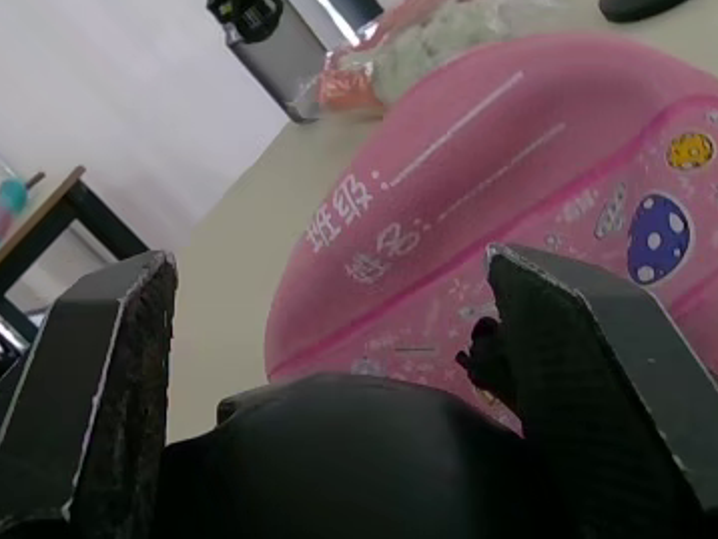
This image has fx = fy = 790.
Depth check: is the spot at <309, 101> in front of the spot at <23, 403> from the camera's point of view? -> No.
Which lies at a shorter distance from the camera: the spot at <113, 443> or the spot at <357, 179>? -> The spot at <113, 443>.
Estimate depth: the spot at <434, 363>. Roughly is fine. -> 10 in.
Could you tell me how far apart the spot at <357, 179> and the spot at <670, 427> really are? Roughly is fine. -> 8 in.
